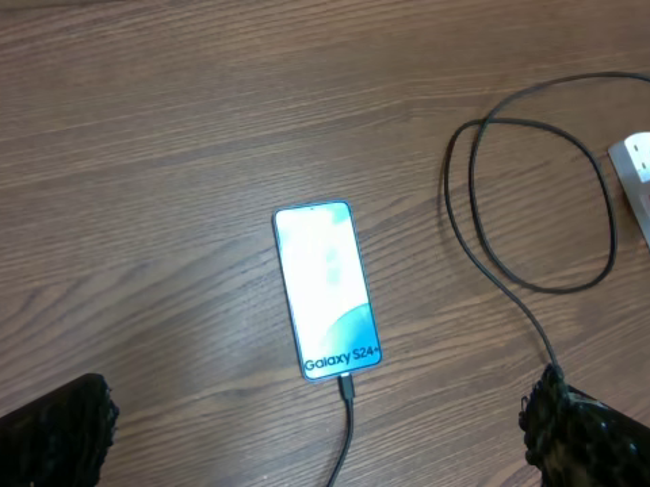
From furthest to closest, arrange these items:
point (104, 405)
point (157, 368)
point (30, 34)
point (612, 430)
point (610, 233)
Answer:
1. point (610, 233)
2. point (30, 34)
3. point (157, 368)
4. point (104, 405)
5. point (612, 430)

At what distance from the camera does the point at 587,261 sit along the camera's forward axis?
1.615 feet

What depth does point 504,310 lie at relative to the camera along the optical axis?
1.493 ft

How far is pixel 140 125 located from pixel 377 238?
24.6 centimetres

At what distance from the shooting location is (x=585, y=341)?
1.547 ft

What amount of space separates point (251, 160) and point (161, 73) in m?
0.118

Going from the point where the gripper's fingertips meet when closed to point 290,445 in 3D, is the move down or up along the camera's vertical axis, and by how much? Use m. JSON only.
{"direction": "down", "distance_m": 0.141}

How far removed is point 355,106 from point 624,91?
1.221 ft

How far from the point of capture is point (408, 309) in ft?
1.410

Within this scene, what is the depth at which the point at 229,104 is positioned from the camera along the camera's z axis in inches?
16.82

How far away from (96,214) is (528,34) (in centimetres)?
53.0

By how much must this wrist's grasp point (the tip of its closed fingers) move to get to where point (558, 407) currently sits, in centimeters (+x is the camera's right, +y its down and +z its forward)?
(4.8, -0.1, -0.7)

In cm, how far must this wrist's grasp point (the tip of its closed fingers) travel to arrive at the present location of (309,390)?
31.3

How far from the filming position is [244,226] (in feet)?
1.337

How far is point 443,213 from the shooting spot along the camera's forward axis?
0.460 meters

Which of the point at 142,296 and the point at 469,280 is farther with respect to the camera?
the point at 469,280

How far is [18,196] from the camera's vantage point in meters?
0.367

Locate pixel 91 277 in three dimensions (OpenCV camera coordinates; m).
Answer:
(-0.196, 0.029, 0.368)

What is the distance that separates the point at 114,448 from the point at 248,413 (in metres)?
0.107

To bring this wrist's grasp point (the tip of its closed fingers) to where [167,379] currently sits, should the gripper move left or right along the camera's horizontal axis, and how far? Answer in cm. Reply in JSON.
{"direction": "left", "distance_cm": 13.1}

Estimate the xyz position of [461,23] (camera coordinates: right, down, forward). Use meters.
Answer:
(0.161, -0.260, 0.516)

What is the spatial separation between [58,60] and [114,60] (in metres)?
0.047

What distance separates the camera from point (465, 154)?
0.481 meters

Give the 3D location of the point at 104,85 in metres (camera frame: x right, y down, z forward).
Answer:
(-0.202, -0.145, 0.402)

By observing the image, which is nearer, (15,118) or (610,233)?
(15,118)

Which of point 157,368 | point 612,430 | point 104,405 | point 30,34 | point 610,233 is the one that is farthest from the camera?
point 610,233

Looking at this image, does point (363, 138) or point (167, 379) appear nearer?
point (167, 379)
